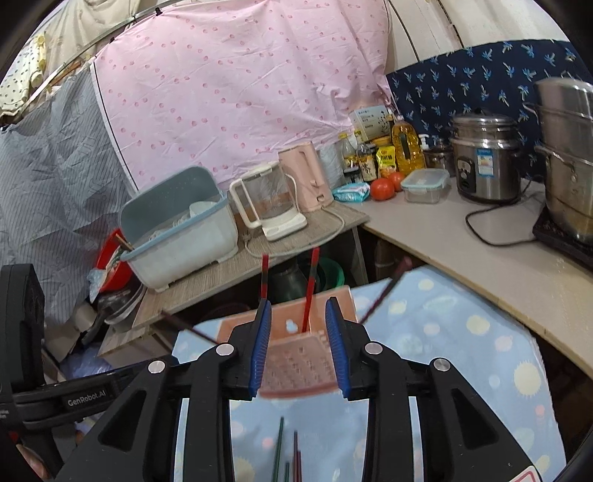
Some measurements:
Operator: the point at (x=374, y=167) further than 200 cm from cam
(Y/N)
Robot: N
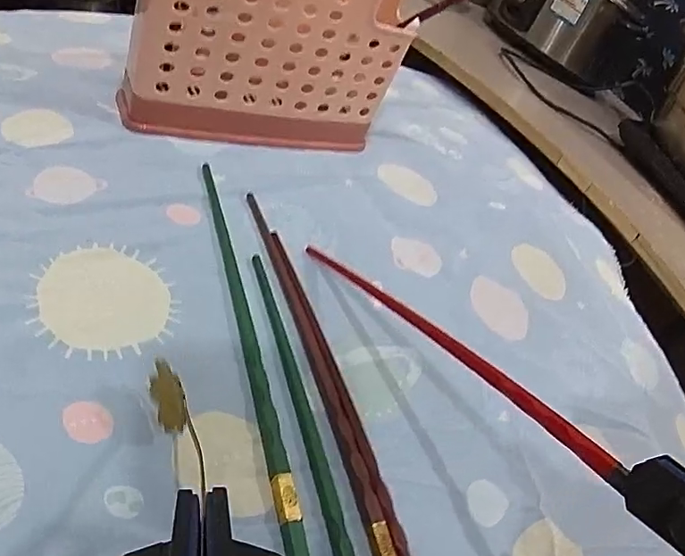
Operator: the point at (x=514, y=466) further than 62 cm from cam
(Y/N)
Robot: N
